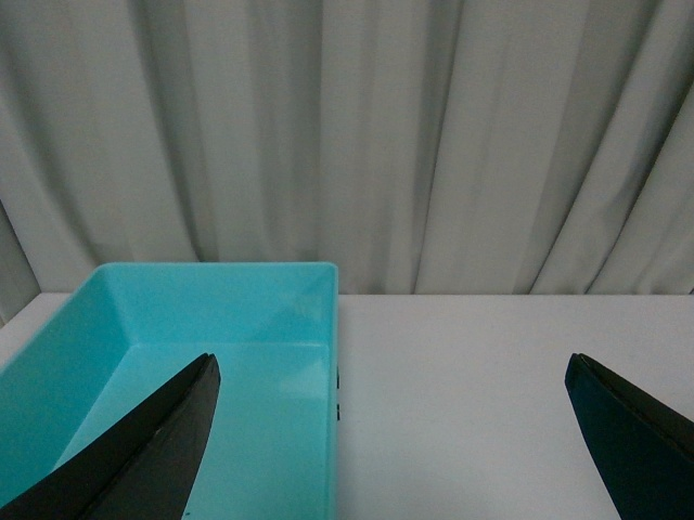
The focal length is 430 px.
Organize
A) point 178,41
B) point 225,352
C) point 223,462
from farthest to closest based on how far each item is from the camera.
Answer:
point 225,352, point 178,41, point 223,462

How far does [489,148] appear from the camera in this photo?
44.7 cm

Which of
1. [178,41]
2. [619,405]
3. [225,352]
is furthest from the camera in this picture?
[225,352]

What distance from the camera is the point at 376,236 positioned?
1.726 feet

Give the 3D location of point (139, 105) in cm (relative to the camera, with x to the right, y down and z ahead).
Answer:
(-20.3, -15.7, 42.1)

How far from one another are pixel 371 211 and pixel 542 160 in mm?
192

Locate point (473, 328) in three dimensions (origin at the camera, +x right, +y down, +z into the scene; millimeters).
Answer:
(152, 75, 518)

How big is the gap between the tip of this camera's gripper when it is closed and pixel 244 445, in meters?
0.315

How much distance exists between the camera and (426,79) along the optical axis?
0.429 meters

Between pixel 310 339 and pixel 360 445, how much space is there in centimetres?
13.8

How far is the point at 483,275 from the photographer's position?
1.832 feet

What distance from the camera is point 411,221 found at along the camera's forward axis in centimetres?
50.9

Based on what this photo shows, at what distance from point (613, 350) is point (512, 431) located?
0.619 feet

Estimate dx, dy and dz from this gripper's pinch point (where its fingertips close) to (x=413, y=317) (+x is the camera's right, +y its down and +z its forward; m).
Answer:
(0.074, 0.042, 0.433)

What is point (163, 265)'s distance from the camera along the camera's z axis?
43.3cm

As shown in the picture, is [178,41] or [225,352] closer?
[178,41]

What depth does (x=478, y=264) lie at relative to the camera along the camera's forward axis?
1.790 ft

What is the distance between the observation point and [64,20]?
1.287 ft

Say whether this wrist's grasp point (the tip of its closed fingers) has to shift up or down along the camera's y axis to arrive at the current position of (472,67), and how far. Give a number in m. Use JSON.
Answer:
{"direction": "up", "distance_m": 0.207}

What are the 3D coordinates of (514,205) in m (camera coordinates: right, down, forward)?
(0.190, -0.069, 0.489)

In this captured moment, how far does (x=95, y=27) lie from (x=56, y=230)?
236mm

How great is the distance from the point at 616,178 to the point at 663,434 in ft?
1.600

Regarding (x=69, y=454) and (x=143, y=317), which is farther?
(x=143, y=317)

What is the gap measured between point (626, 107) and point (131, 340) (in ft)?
1.876

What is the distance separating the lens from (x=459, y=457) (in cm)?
37.1

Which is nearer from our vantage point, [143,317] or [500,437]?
[500,437]

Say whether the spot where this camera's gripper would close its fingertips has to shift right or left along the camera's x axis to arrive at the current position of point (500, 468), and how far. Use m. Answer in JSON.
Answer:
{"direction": "right", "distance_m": 0.121}
